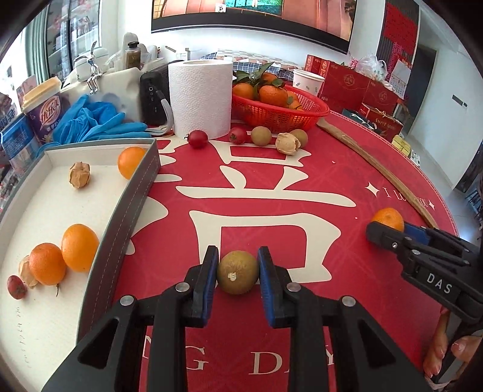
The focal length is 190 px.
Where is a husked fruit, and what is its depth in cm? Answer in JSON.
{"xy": [287, 143], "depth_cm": 20.0}
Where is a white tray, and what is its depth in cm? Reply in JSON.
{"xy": [142, 184], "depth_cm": 14.2}
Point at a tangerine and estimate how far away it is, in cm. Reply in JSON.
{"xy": [388, 219], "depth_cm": 12.8}
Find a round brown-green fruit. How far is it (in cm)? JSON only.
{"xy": [238, 272], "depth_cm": 9.8}
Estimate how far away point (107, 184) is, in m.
0.159
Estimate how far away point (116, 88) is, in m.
0.180
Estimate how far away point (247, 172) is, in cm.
18.8
